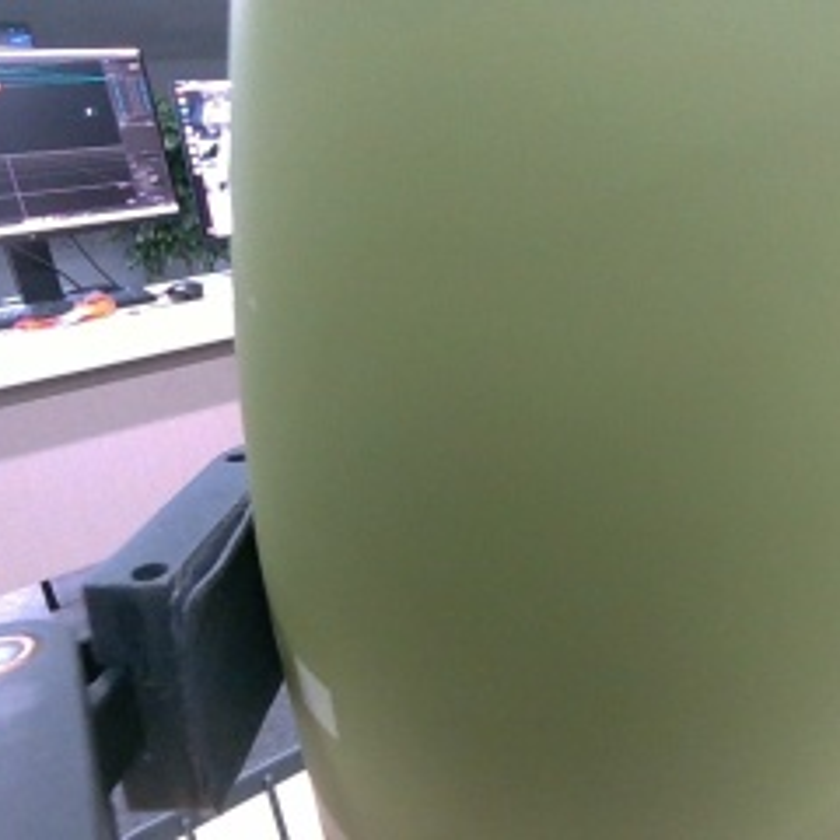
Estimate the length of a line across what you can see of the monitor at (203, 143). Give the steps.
Real size ~ 29.7 cm
Edge pixels: (203, 82), (203, 225)
Apparent size = 225 - 82 = 143 px
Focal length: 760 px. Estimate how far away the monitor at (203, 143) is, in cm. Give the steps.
Depth = focal length * real size / apparent size = 760 * 29.7 / 143 = 157.8 cm
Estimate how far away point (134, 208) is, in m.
1.633
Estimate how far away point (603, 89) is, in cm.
4.3
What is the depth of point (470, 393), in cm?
4.9
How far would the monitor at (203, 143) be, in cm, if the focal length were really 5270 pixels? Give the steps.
Depth = focal length * real size / apparent size = 5270 * 29.7 / 143 = 1094.5 cm
